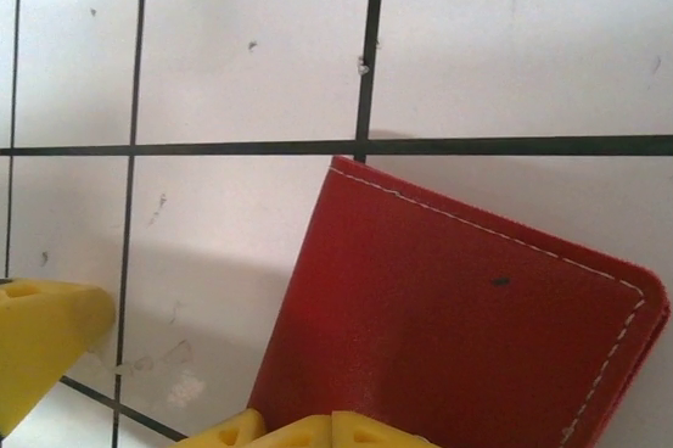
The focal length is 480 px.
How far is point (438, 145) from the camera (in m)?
0.114
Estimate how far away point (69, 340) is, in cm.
18.2
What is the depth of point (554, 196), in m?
0.100
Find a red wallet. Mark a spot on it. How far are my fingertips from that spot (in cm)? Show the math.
Where the fingertips would meet: pixel (331, 440), depth ≈ 9.3 cm
Red wallet: pixel (436, 318), depth ≈ 9.3 cm
Forward = object depth - fingertip depth = 9.3 - 9.3 = 0.0 cm
Right of the fingertips ≈ 2.0 cm
Down from the fingertips ≈ -2.4 cm
Straight-line distance = sqrt(forward^2 + right^2 + down^2) = sqrt(0.0^2 + 2.0^2 + (-2.4)^2) = 3.1 cm
